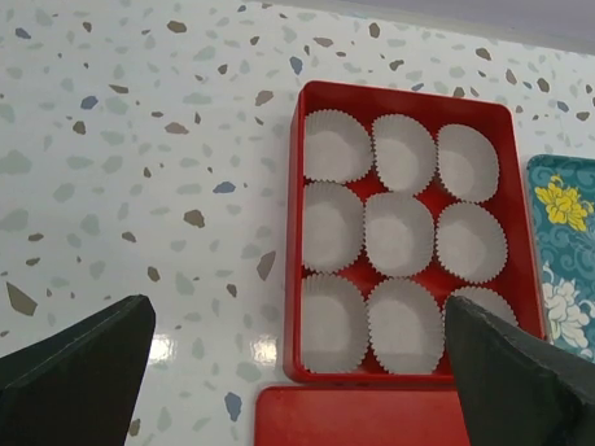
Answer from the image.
The distance from the camera to pixel [121, 82] minus the distance to pixel [476, 366] comes out to 14.1 inches.
The distance from the camera to pixel [552, 263] minus the distance to pixel [21, 249] comes out to 2.7 inches.
The distance from the camera to pixel [388, 75] minus the distance to pixel [353, 419] comes out to 4.8 inches.
Measured from the camera, pixel [532, 287] is 16.1 inches away.
A string stretched from pixel [476, 366] to pixel [532, 287] would measure 12.9 inches.
Going straight from pixel [21, 249] to pixel [552, 263] covers 18.7 inches.
